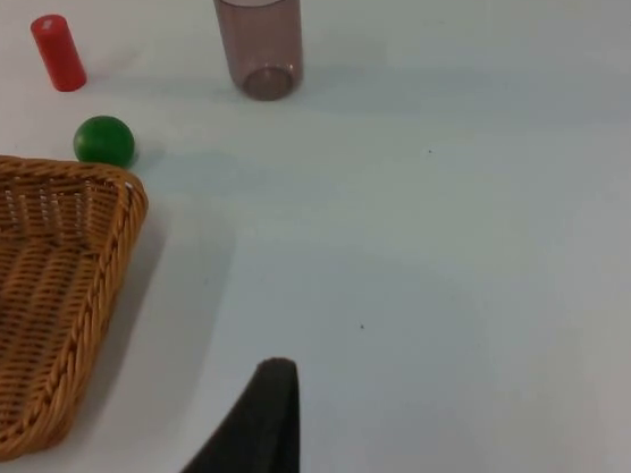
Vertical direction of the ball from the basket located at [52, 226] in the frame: up
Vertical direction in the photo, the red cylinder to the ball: down.
